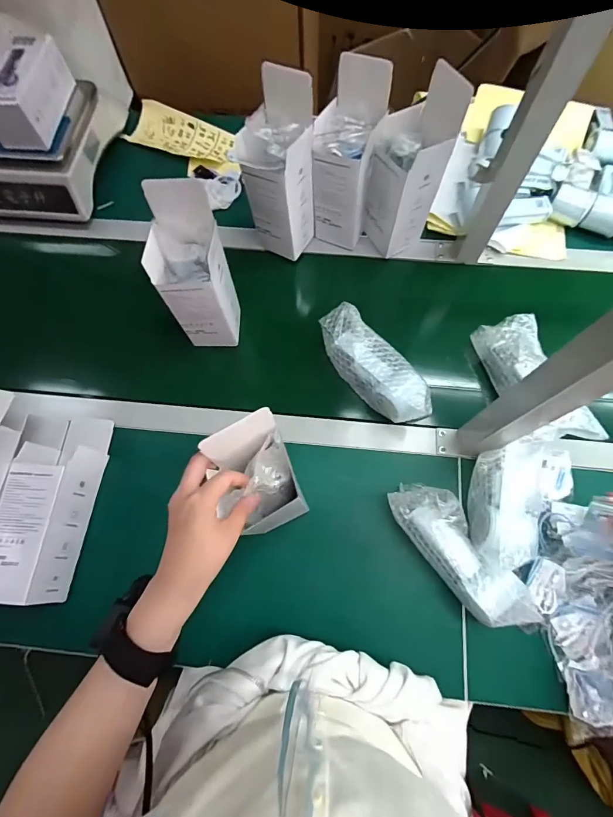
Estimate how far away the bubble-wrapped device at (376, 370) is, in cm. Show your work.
Endpoints: (323, 316), (422, 419)
True size ≈ 21.1 cm
Size in pixels = √((422 - 323)² + (419 - 316)²) = 143 px
Focal length ≈ 380 px
Depth = focal length × true size / size in pixels = 380 × 21.1 / 143 = 56.1 cm
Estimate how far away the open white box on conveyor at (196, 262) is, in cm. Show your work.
Endpoints: (160, 179), (209, 346)
True size ≈ 23.5 cm
Size in pixels = √((209 - 160)² + (346 - 179)²) = 174 px
Depth = focal length × true size / size in pixels = 380 × 23.5 / 174 = 51.3 cm
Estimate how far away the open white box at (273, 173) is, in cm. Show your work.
Endpoints: (273, 62), (274, 253)
True size ≈ 28.5 cm
Size in pixels = √((274 - 273)² + (253 - 62)²) = 191 px
Depth = focal length × true size / size in pixels = 380 × 28.5 / 191 = 56.7 cm
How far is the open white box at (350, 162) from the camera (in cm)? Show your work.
Endpoints: (365, 55), (323, 242)
True size ≈ 29.2 cm
Size in pixels = √((365 - 323)² + (242 - 55)²) = 192 px
Depth = focal length × true size / size in pixels = 380 × 29.2 / 192 = 57.8 cm
